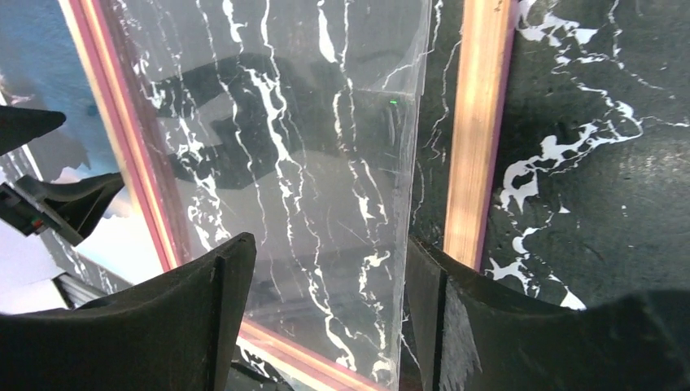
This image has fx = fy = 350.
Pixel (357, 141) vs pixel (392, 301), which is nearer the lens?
Pixel (357, 141)
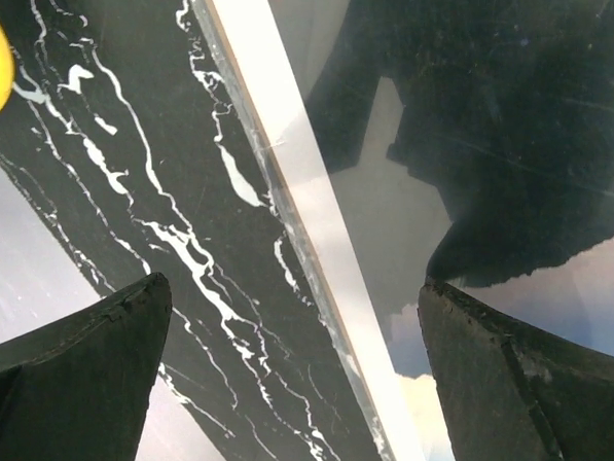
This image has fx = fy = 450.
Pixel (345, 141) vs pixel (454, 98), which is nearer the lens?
Pixel (454, 98)
